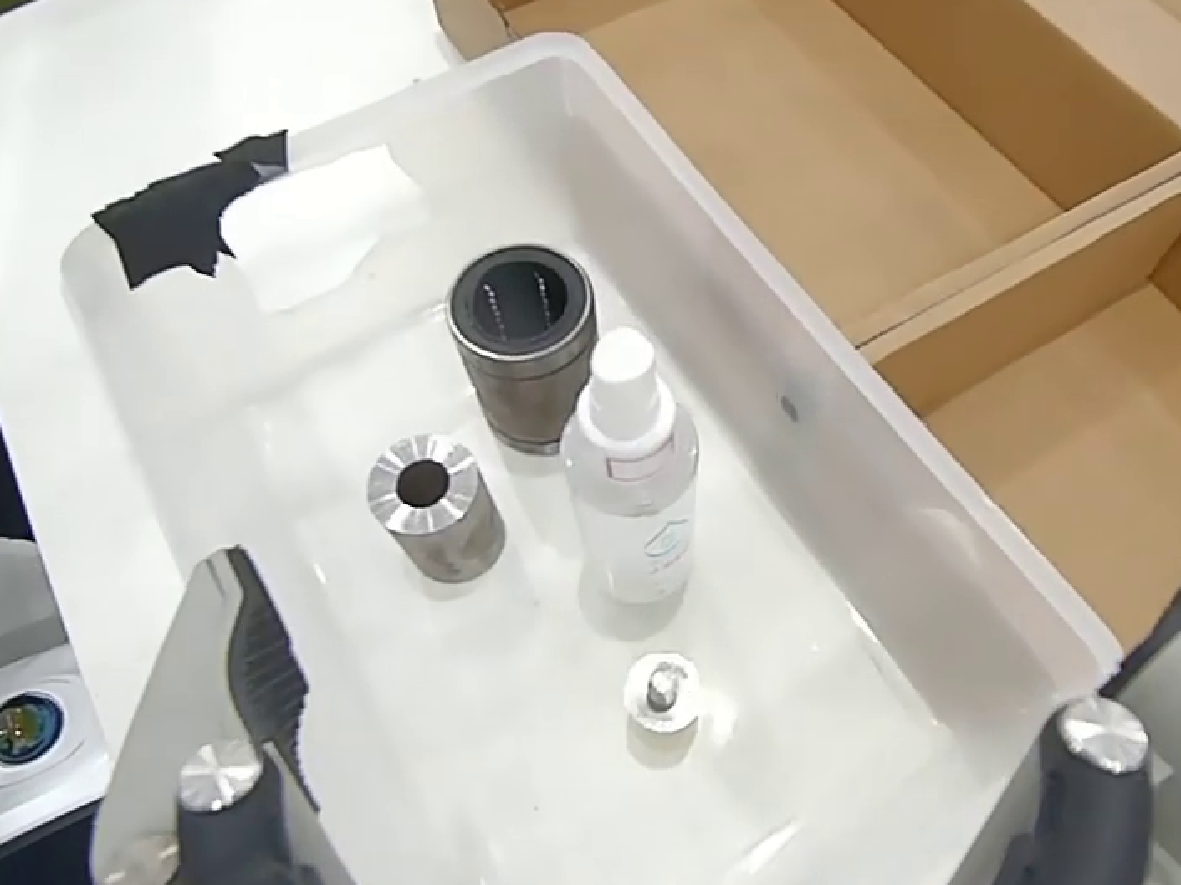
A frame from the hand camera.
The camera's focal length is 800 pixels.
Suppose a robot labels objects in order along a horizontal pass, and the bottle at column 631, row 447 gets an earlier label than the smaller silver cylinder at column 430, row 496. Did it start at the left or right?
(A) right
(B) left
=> (A) right
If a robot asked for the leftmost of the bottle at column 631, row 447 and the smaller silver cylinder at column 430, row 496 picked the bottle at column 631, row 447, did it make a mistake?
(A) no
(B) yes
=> (B) yes
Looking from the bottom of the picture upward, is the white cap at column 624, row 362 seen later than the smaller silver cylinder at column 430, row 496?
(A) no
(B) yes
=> (B) yes
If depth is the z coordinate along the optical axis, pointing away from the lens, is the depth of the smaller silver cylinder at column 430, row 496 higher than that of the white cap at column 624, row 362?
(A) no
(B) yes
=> (B) yes
